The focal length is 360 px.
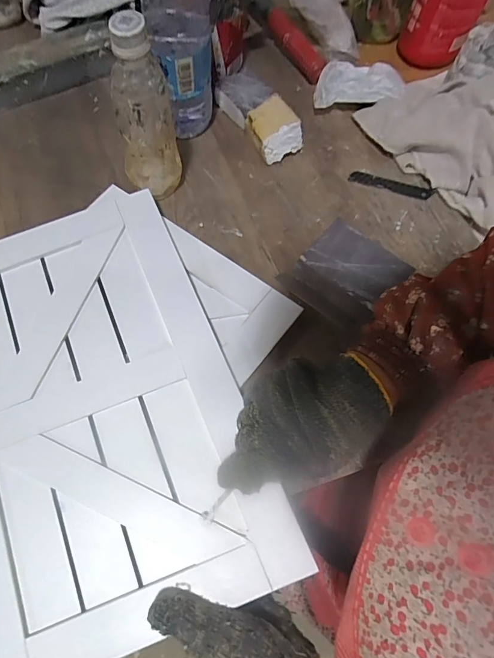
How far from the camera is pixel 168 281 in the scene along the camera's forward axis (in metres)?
0.382

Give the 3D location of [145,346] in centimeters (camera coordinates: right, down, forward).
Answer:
(-10.5, 2.1, 34.6)

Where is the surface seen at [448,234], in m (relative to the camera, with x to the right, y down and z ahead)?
(0.222, -0.100, 0.468)

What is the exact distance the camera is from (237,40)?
0.525 m

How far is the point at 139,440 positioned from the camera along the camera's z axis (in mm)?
310

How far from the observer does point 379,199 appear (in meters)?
0.483

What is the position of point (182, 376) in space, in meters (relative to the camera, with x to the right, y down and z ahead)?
(-0.066, 0.049, 0.335)

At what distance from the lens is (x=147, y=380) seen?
13.04 inches

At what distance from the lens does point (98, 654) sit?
0.230 meters

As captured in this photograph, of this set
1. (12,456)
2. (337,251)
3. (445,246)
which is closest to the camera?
(12,456)

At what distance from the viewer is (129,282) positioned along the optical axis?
376mm

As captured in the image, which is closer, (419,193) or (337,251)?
(337,251)

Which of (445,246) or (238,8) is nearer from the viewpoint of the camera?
(445,246)

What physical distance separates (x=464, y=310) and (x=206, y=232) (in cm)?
27.6

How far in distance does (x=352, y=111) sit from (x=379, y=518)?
50.0cm

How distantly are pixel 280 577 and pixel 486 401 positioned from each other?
0.640 feet

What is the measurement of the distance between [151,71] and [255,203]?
0.170m

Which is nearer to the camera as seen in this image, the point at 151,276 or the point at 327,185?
the point at 151,276

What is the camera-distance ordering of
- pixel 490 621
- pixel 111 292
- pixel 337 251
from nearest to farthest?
pixel 490 621, pixel 111 292, pixel 337 251

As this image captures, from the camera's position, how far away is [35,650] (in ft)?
0.747

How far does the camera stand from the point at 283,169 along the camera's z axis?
49.3 centimetres

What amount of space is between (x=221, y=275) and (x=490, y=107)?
362 mm

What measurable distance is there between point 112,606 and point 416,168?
56.4 centimetres
